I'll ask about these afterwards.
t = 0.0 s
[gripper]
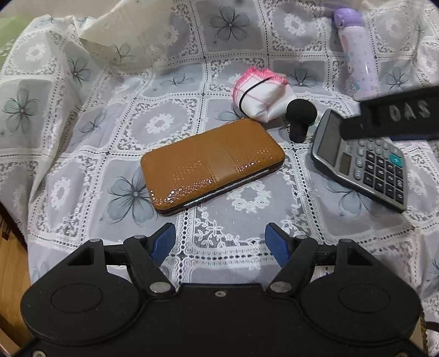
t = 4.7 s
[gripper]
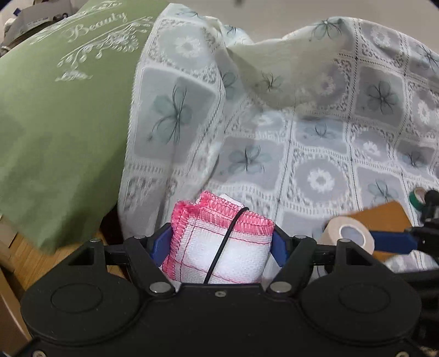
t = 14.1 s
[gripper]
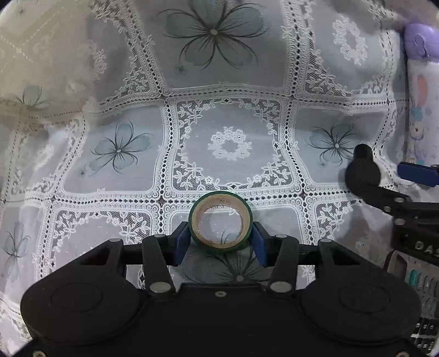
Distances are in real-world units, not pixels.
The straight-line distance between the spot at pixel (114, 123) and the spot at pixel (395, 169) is 13.7 in.
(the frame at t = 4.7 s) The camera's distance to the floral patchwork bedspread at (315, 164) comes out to 12.5 in.
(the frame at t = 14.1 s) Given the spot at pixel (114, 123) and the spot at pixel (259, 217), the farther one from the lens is the spot at pixel (114, 123).
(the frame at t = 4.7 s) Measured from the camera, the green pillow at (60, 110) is 5.6 in away.
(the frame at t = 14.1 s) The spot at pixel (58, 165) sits 7.4 in from the camera.
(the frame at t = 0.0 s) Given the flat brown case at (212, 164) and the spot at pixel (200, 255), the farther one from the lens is the flat brown case at (212, 164).
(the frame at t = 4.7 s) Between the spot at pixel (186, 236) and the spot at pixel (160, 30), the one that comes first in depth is the spot at pixel (186, 236).
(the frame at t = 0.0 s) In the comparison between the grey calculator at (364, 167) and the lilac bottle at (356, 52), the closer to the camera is the grey calculator.
